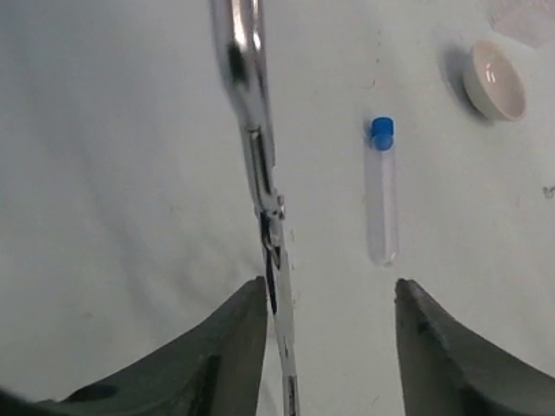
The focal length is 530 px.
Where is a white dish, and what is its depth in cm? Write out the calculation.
Position in the image: (492, 85)
Endpoints: (473, 47), (510, 120)
Size in pixels = sqrt((510 - 473)^2 + (120 - 47)^2) = 82 px
Physical size: about 5.9 cm
Distance = focal length * physical size / size in pixels = 530 * 5.9 / 82 = 38.1 cm
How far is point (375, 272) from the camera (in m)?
0.277
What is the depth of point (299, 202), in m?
0.259
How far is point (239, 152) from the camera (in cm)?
24.7
